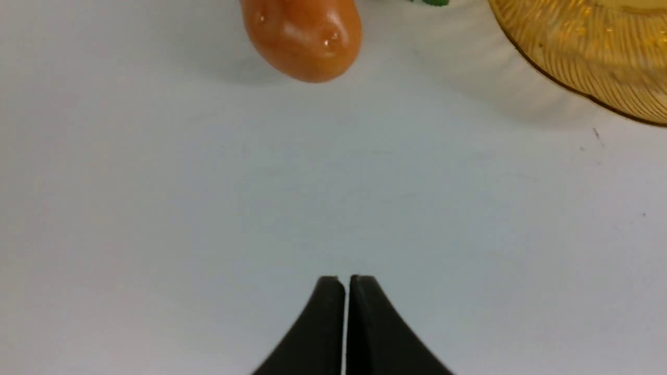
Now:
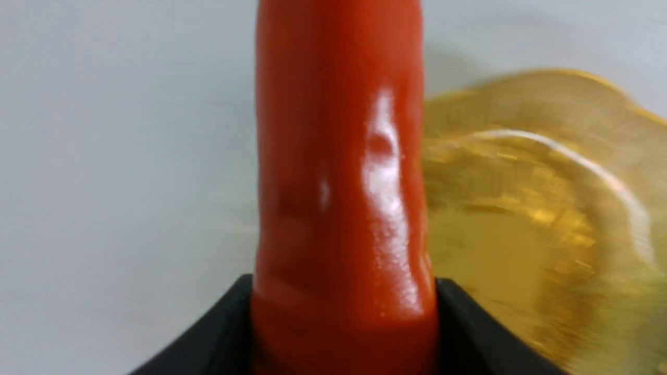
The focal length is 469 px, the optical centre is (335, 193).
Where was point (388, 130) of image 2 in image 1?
moved
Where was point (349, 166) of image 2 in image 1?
moved
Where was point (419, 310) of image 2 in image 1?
moved
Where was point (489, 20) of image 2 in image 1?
out of view
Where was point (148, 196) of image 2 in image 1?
out of view
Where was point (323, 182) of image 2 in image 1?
moved
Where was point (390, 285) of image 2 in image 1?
moved
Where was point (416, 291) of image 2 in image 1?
moved
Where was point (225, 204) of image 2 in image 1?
out of view
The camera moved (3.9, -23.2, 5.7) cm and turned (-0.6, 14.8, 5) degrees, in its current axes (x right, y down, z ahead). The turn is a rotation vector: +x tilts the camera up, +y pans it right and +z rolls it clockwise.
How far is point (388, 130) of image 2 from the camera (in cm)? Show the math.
In image 1: it moved, so can't triangulate
Estimated depth ≈ 8.8 cm
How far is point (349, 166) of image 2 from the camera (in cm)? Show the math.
In image 1: it moved, so can't triangulate
Estimated depth ≈ 8.4 cm
